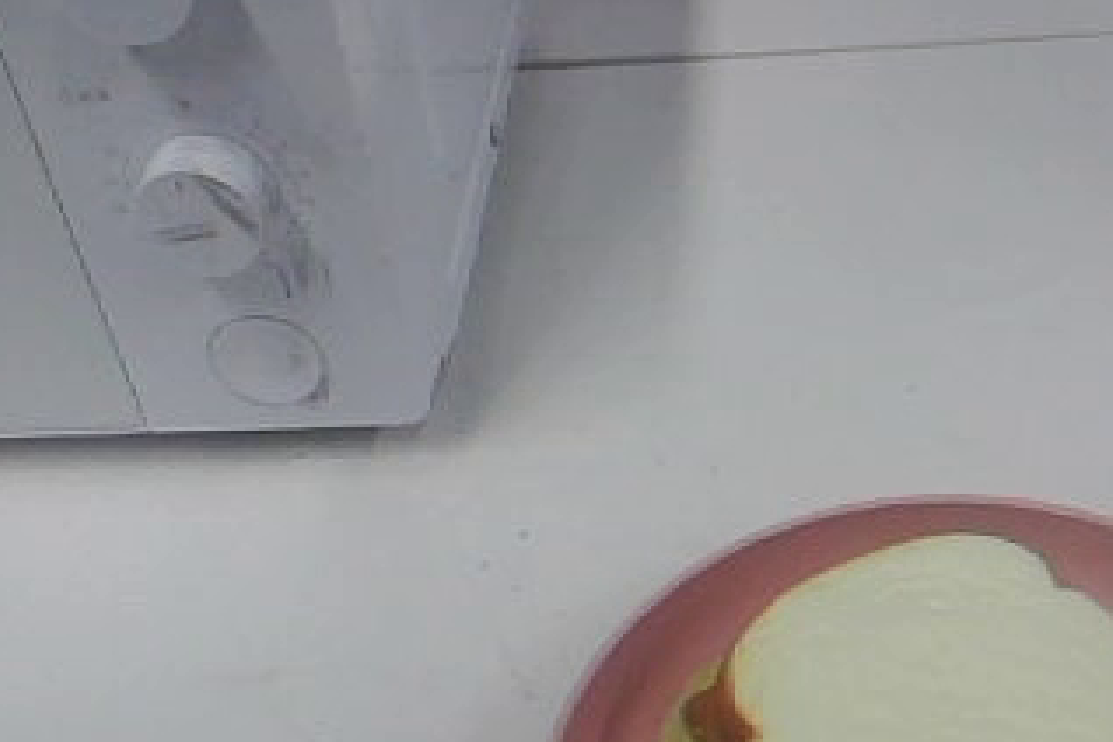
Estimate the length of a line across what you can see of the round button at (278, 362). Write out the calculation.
Real size ≈ 3.5 cm
Endpoints: (211, 362), (323, 362)
Size in the image = 323 - 211 = 112 px
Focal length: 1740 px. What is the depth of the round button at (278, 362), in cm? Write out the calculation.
Distance = focal length × real size / size in the image = 1740 × 3.5 / 112 = 54.4 cm
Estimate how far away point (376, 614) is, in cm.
52.5
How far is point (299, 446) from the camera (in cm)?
58.3
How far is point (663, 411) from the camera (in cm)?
57.9
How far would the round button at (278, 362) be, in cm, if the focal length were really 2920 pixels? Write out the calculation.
Distance = focal length × real size / size in the image = 2920 × 3.5 / 112 = 91.2 cm
